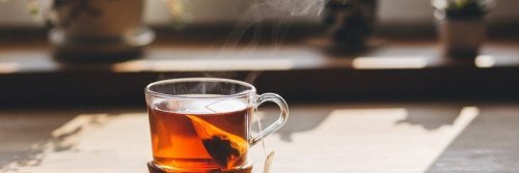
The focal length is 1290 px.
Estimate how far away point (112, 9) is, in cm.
138.6
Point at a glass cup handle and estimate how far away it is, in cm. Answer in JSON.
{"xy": [277, 121], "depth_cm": 98.2}
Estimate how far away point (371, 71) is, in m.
1.337
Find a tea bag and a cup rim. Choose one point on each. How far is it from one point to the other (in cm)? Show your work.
Tea bag: pixel (219, 142), depth ≈ 94.5 cm
Cup rim: pixel (199, 80), depth ≈ 98.6 cm
Offset in the image plane ≈ 4.9 cm
Depth offset = 98.6 - 94.5 = 4.1 cm
Distance = √(offset in the image plane² + depth offset²) = √(4.9² + 4.1²) = 6.4 cm
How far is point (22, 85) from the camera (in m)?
1.297
